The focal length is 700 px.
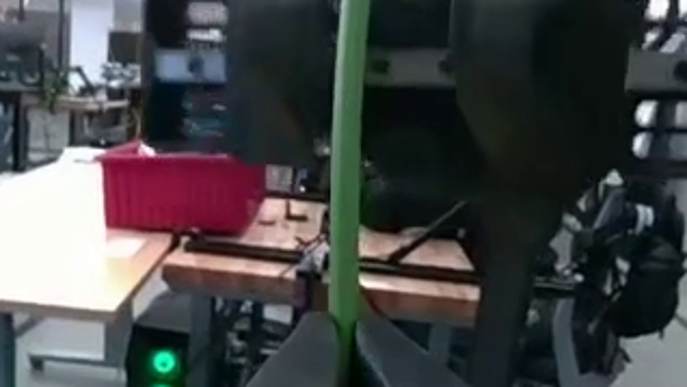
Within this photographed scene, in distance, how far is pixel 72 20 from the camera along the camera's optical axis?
5.225 m

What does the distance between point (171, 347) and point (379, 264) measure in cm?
81.1

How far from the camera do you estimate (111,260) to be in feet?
5.242

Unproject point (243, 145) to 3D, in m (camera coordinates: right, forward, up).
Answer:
(-0.027, 0.188, 0.013)

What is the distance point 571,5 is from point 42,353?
125.04 inches

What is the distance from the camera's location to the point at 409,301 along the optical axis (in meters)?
1.593

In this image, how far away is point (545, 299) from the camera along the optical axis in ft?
5.668

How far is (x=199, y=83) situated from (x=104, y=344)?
10.402ft

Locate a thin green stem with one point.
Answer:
(344,299)

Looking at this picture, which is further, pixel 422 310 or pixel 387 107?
pixel 422 310

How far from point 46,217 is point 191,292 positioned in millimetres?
621

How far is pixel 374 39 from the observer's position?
0.206m

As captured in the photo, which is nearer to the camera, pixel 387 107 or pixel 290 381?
pixel 290 381

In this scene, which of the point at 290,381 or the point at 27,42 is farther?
the point at 27,42

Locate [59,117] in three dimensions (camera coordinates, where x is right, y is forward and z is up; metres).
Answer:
(-2.214, 5.304, 0.589)

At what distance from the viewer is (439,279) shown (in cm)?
172.3

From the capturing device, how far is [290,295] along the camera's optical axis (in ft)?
5.387

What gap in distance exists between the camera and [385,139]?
21.0cm
